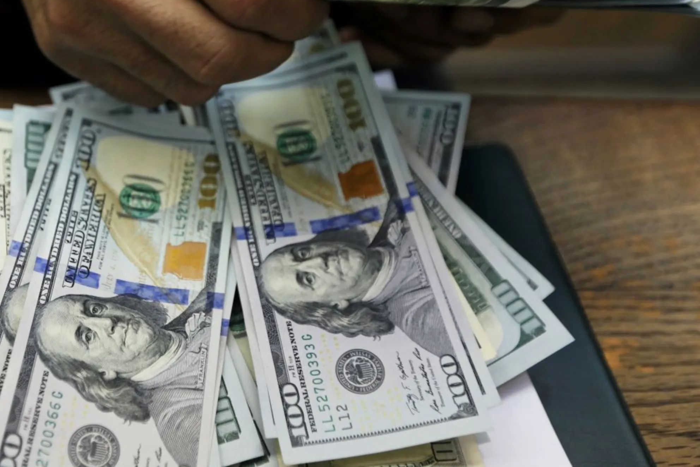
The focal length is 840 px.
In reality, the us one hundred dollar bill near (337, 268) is 6.3 centimeters wide.
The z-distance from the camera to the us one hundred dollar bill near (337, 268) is 28.9 centimeters.
